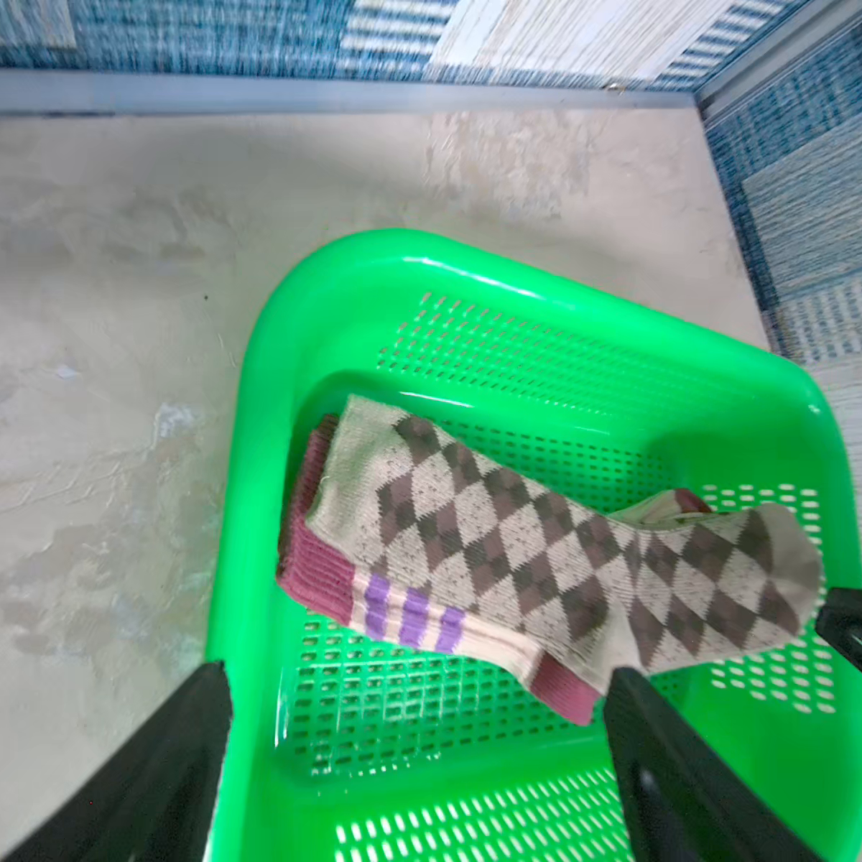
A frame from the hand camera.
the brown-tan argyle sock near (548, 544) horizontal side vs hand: Right.
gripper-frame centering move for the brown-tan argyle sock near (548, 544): 59 millimeters to the right, then 79 millimeters down.
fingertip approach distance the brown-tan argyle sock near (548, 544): 134 millimeters.
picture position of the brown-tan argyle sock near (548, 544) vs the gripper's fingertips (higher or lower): Higher.
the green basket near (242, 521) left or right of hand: Left.
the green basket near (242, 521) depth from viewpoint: 144 millimeters.
